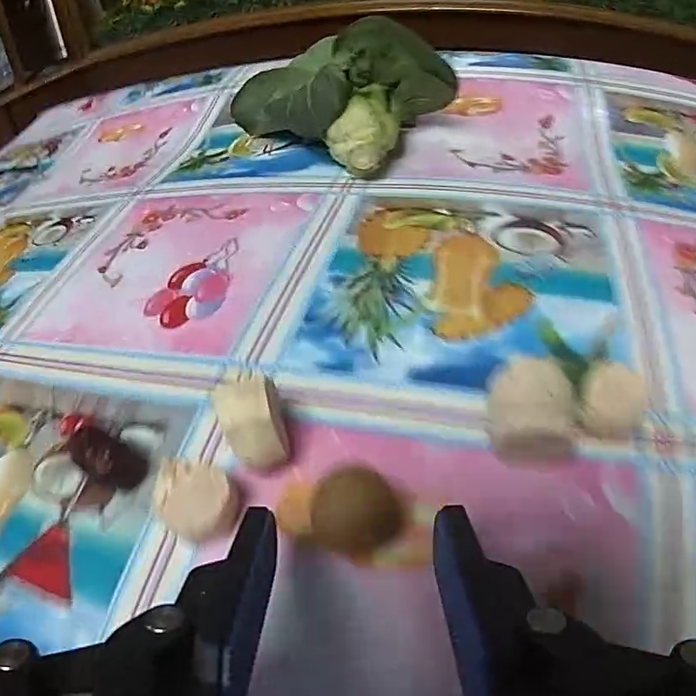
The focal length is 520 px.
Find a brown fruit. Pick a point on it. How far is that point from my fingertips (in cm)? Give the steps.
Where the fingertips would meet: pixel (355, 535), depth ~ 12.9 cm
Brown fruit: pixel (355, 507), depth ~ 12.6 cm
Ahead = object depth - fingertip depth = 12.6 - 12.9 = -0.3 cm
Right of the fingertips ~ 0.0 cm
Down from the fingertips ~ -0.8 cm
Straight-line distance = sqrt(ahead**2 + right**2 + down**2) = sqrt((-0.3)**2 + 0.0**2 + (-0.8)**2) = 0.9 cm
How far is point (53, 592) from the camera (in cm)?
13.5
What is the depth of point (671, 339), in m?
0.173
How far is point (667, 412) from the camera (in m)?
0.152
